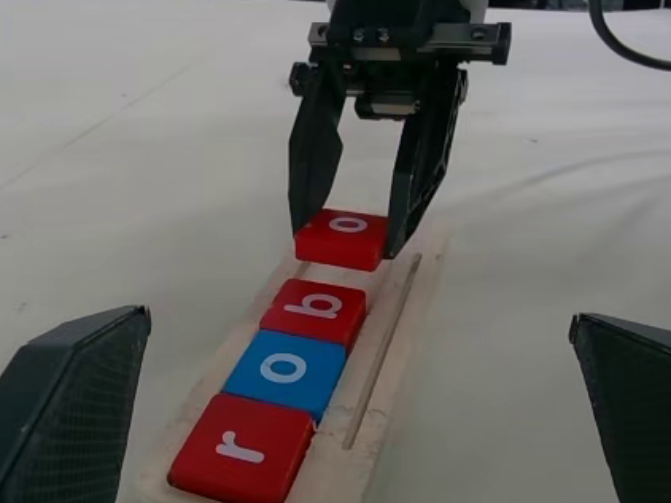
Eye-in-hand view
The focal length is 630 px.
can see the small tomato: False.
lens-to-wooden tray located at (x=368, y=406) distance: 19.1 cm.
